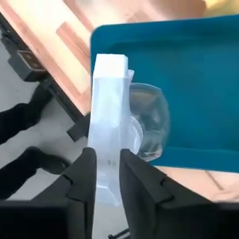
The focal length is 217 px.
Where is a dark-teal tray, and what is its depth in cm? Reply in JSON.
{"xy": [220, 73], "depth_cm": 30.8}
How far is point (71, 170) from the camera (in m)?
0.079
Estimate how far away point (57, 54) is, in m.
0.374
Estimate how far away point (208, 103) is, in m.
0.318
